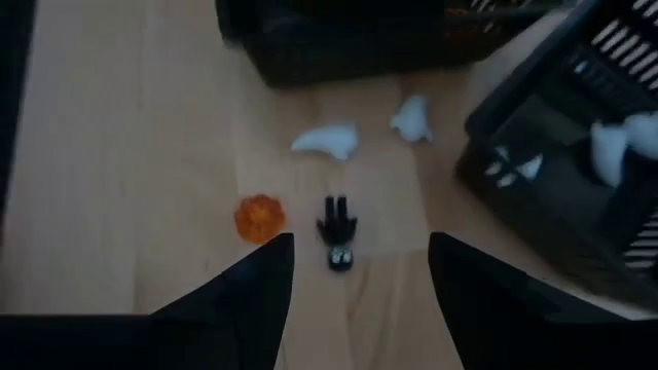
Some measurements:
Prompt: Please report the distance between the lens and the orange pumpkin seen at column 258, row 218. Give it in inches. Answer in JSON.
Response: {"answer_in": 6.1}

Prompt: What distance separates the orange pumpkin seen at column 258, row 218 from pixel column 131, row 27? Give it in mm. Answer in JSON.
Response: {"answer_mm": 133}

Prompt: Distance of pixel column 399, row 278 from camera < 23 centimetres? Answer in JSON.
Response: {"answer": true}

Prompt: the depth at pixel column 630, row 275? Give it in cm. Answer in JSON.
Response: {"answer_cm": 12.1}

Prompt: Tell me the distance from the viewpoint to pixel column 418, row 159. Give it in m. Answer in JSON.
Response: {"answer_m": 0.179}

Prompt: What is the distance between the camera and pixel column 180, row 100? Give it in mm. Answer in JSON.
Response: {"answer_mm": 176}

